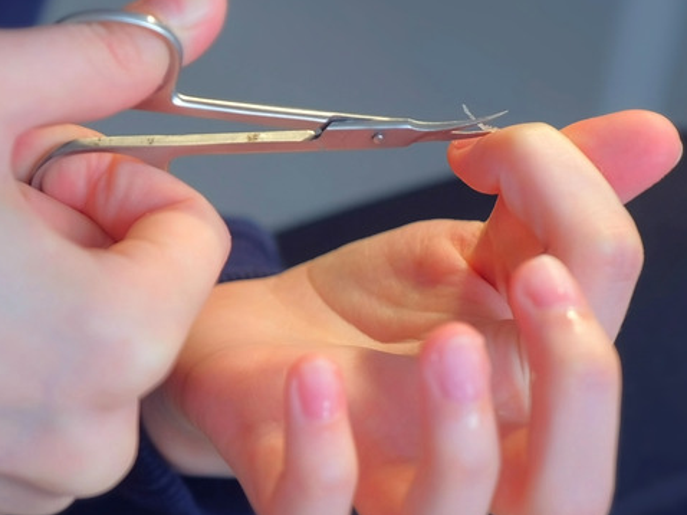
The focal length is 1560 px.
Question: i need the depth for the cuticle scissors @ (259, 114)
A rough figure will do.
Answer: Roughly 0.30 m from the viewpoint.

